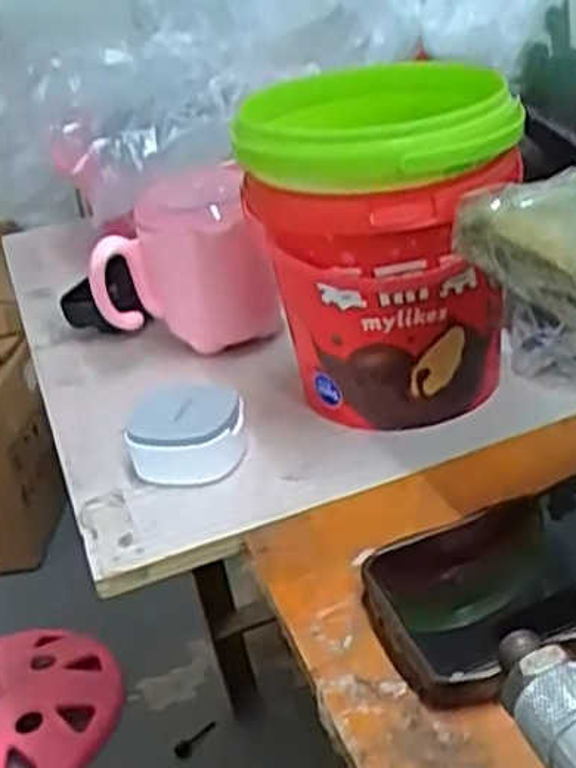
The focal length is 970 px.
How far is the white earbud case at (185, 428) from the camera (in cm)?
48.3
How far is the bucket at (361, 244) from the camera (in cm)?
48.8
